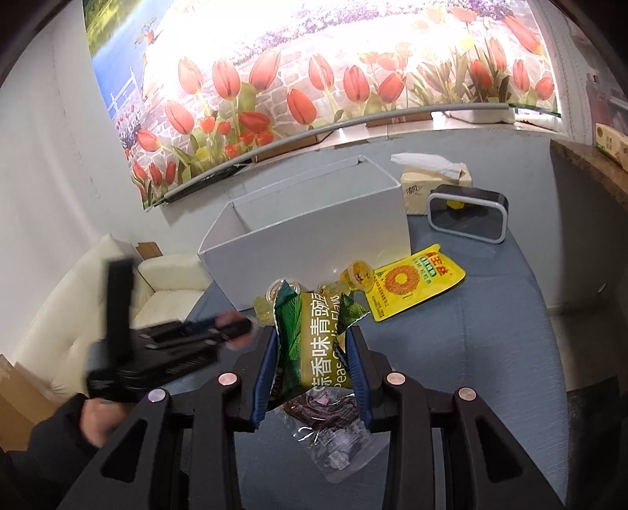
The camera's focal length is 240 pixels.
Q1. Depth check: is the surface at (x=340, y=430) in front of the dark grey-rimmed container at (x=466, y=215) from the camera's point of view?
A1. yep

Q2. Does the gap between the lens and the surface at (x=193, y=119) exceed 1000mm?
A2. nope

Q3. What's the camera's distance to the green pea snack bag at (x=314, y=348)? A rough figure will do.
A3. about 106mm

